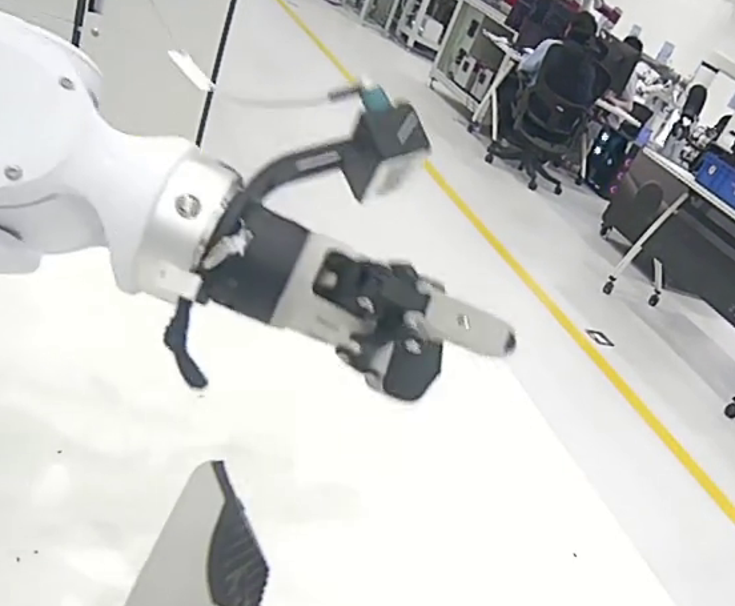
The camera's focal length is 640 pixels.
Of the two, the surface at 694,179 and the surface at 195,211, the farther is the surface at 694,179.
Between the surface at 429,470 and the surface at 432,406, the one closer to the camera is the surface at 429,470.
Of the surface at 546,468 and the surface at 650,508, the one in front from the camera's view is the surface at 546,468.
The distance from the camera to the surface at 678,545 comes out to 162.0 cm.
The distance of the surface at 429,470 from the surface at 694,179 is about 300.3 cm.
